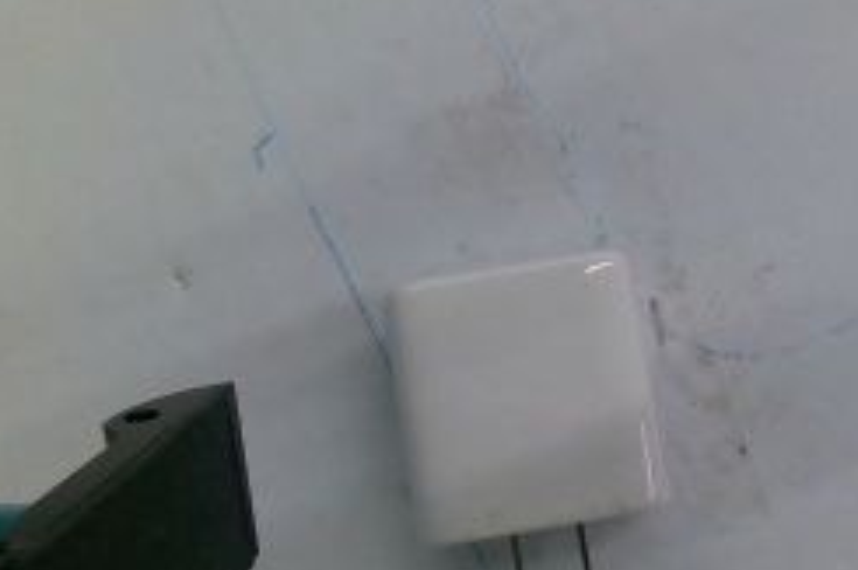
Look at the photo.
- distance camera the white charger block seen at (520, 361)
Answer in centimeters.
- approx. 14.3 cm
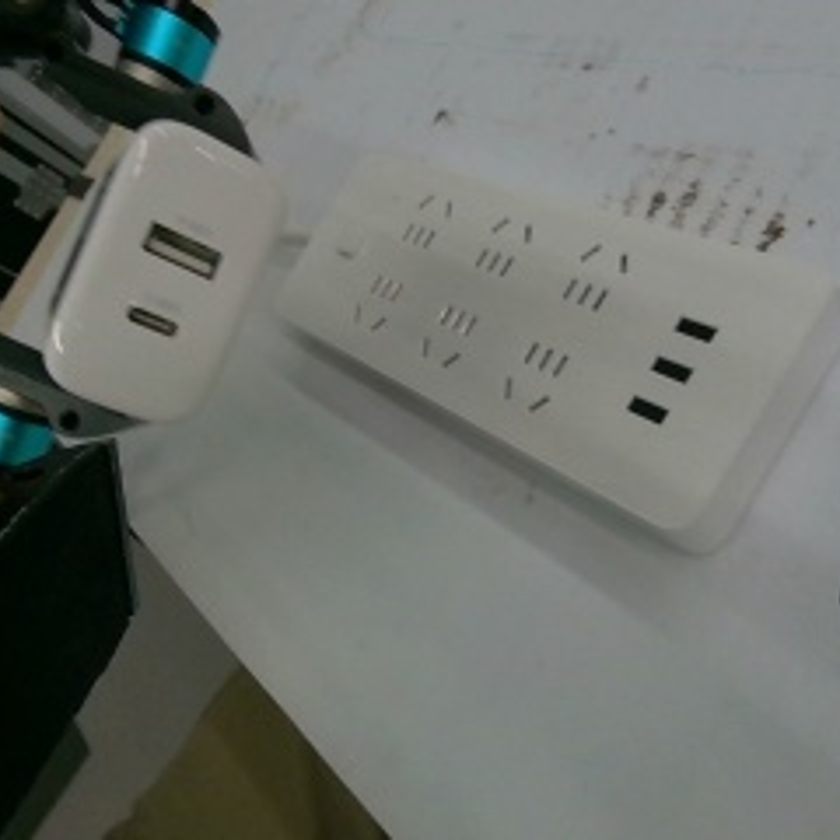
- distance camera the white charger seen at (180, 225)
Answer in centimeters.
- approx. 12.0 cm
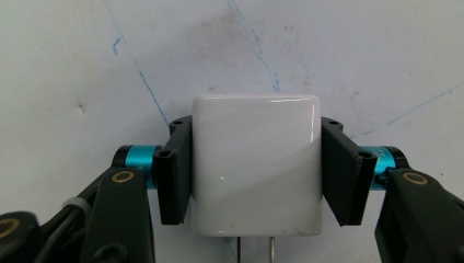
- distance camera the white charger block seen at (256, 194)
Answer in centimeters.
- approx. 8.0 cm
